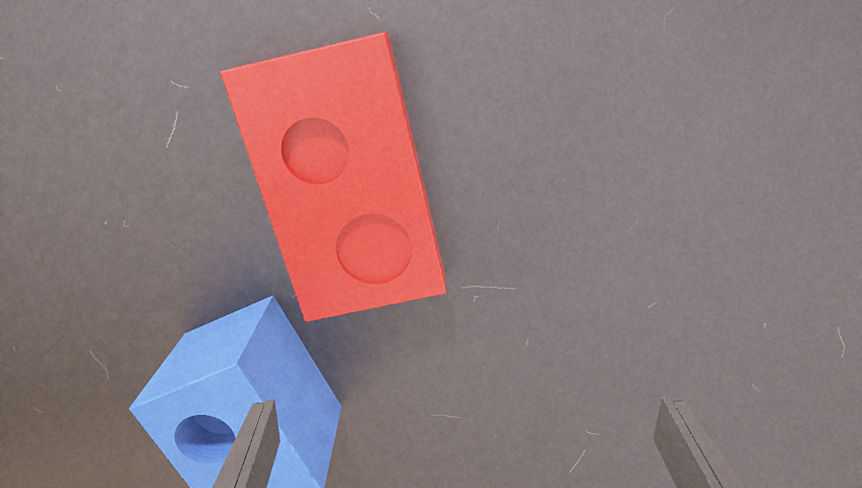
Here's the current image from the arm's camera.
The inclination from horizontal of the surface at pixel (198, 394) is 0°.
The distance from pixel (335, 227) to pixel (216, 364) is 72 millimeters.
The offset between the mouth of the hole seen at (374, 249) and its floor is 3 millimeters.
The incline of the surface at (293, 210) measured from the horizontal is 0°.
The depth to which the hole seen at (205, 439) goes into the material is 19 millimeters.
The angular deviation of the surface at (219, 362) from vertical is 0°.
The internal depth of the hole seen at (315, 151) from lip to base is 5 millimeters.
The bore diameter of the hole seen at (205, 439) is 25 millimeters.
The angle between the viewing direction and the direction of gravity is 21°.
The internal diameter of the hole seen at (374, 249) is 32 millimeters.
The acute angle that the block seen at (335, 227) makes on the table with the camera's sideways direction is 77°.
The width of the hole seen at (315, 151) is 27 millimeters.
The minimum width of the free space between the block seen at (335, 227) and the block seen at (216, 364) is 15 millimeters.
